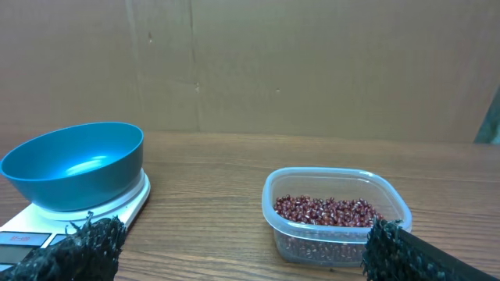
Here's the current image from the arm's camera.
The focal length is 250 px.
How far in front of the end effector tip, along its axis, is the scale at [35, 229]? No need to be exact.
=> 0.17 metres
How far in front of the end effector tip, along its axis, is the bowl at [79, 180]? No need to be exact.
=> 0.17 metres
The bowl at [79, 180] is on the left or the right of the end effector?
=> left
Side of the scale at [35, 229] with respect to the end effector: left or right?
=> left
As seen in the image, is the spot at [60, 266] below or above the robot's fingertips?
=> below
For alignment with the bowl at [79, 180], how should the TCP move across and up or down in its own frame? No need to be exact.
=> 0.19 metres left, 0.09 metres down
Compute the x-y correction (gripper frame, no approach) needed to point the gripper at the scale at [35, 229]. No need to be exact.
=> 0.27 metres left, 0.16 metres down
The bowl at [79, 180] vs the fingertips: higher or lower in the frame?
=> higher
